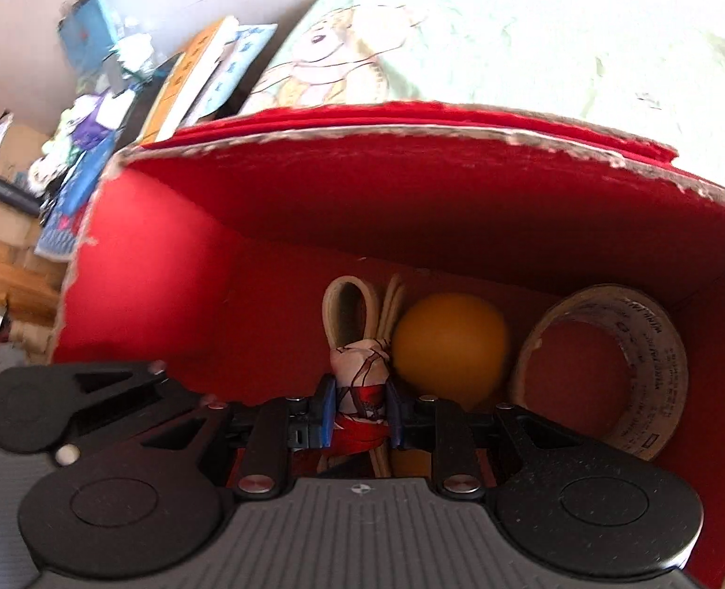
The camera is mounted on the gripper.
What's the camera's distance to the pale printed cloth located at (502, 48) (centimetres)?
Approximately 23.3 centimetres.
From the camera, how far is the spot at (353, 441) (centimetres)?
Estimated at 12.5 centimetres.
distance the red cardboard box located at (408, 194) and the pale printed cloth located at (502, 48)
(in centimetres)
Roughly 23.9 centimetres.
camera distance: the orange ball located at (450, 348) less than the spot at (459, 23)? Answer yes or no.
yes
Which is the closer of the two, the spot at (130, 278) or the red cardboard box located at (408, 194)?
The red cardboard box located at (408, 194) is closest.
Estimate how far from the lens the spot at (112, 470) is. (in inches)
1.9 inches.
